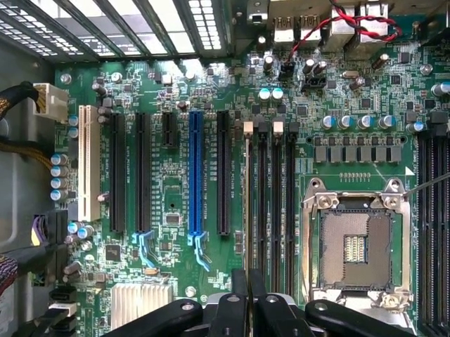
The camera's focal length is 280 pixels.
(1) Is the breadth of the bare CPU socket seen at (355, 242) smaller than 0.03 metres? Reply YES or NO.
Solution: NO
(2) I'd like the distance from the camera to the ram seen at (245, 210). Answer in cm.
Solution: About 20.6 centimetres.
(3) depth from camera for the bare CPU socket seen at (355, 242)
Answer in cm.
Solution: It's 20.0 centimetres away.
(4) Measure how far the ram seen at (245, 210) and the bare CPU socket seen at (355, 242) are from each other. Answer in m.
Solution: That's roughly 0.083 metres.
